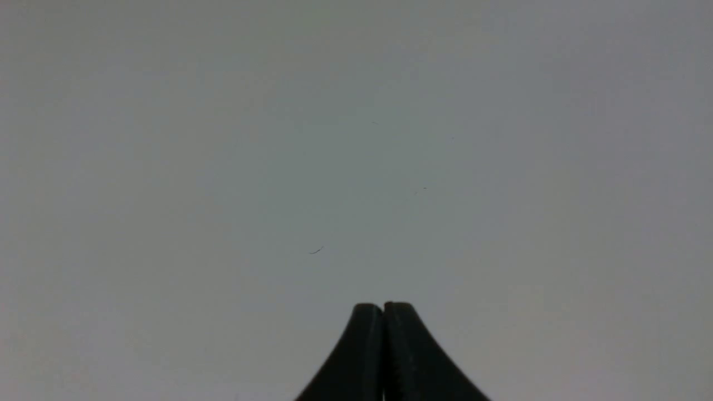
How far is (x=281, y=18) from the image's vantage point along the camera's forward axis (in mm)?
306

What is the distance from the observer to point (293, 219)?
30.7 centimetres

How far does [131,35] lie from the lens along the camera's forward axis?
303 millimetres

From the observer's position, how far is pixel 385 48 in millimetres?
309

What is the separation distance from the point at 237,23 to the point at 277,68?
0.036 meters

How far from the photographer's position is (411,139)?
311 mm

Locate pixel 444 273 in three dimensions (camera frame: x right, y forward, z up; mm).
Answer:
(47, 310, -39)

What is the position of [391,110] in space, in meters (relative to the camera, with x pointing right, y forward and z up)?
(0.015, 0.310, 0.061)

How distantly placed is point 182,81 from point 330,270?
145 millimetres

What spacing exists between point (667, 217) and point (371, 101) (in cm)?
19.8

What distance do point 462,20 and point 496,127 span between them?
69 millimetres

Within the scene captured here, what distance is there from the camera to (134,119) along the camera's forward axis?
0.304 m

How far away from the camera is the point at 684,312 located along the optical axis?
31.7 cm

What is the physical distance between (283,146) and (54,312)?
16.7 cm

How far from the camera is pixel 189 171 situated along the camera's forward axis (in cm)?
30.5

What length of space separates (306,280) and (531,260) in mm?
139

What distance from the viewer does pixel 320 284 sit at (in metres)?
0.307

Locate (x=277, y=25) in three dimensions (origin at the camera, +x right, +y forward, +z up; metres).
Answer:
(-0.054, 0.306, 0.111)
